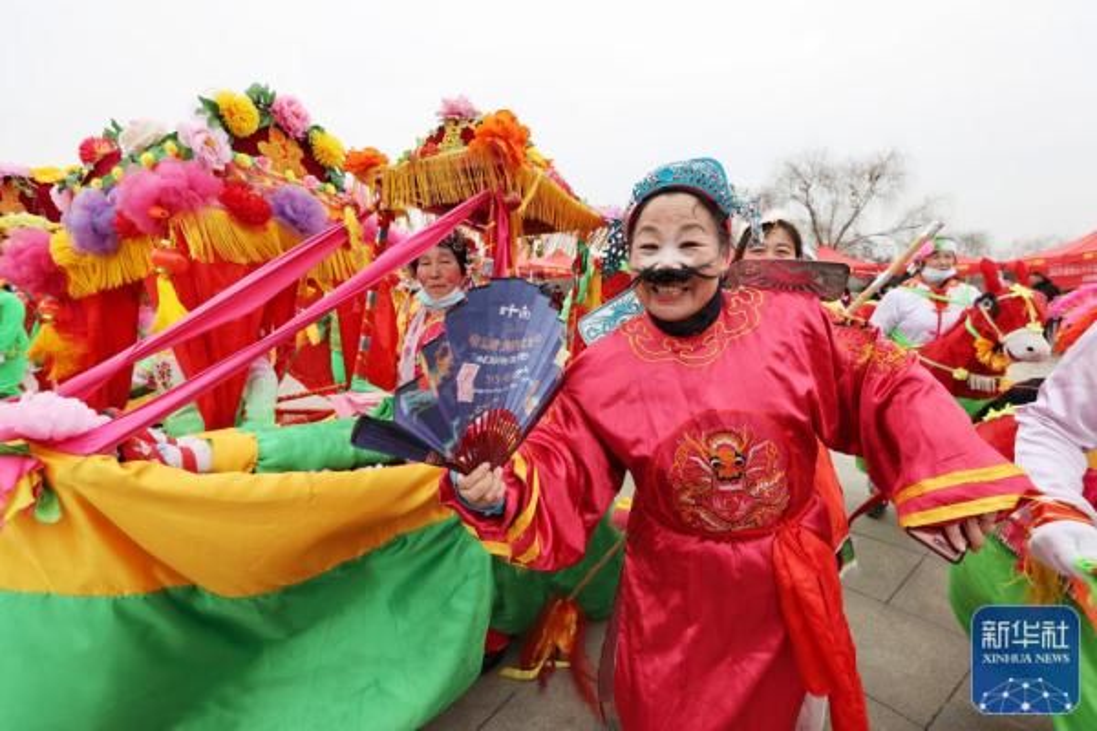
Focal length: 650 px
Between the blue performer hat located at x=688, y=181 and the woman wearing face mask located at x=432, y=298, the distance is 1.61 m.
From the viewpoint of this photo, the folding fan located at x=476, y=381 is 1.02 m away.
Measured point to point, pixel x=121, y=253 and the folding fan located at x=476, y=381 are 2.00 m apart.
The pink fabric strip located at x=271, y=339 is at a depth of 1.50 m.
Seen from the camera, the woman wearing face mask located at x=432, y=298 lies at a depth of 2.73 m.
